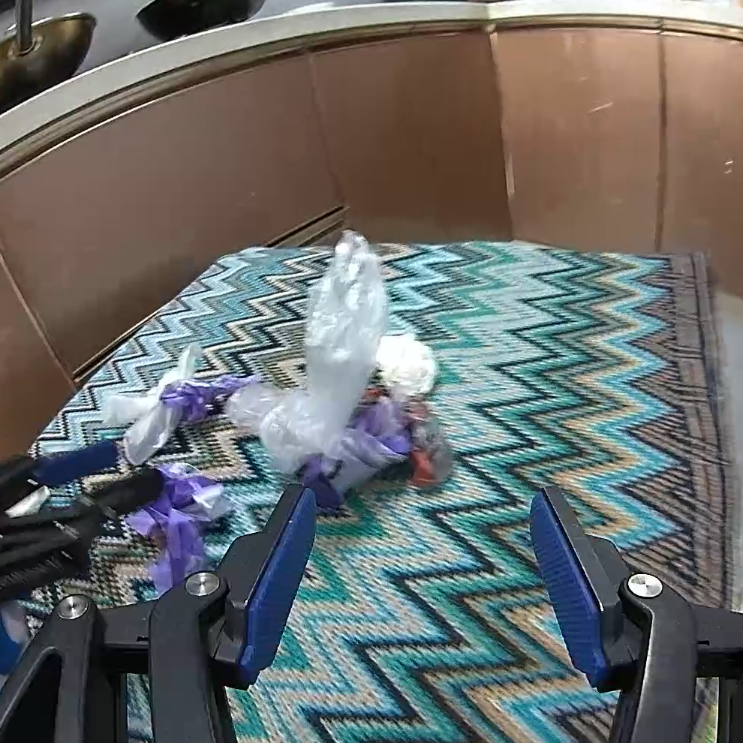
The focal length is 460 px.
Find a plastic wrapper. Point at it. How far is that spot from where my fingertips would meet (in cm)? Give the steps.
Where the fingertips would meet: at (427, 502), depth ~ 12.9 cm
Plastic wrapper: at (301, 424), depth ~ 23.4 cm
Ahead = object depth - fingertip depth = 23.4 - 12.9 = 10.5 cm
Right of the fingertips ~ -6.4 cm
Down from the fingertips ~ -1.1 cm
Distance = sqrt(ahead**2 + right**2 + down**2) = sqrt(10.5**2 + (-6.4)**2 + (-1.1)**2) = 12.3 cm
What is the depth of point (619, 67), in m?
0.834
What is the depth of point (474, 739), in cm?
15.3
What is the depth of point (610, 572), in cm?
8.3
